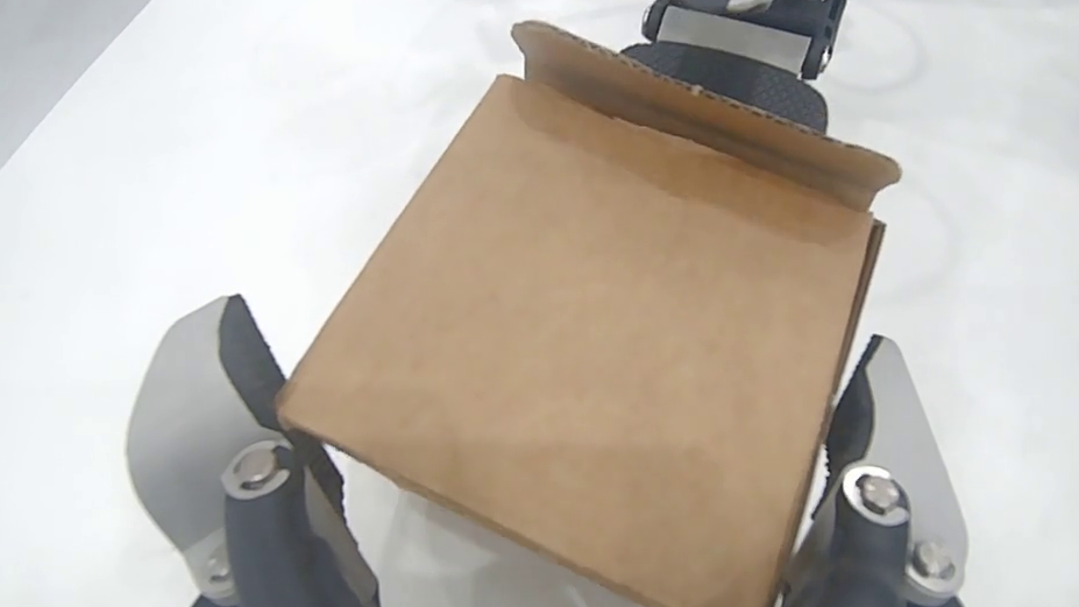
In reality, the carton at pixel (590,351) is 8.4cm wide.
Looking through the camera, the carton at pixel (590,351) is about 9.3cm away.
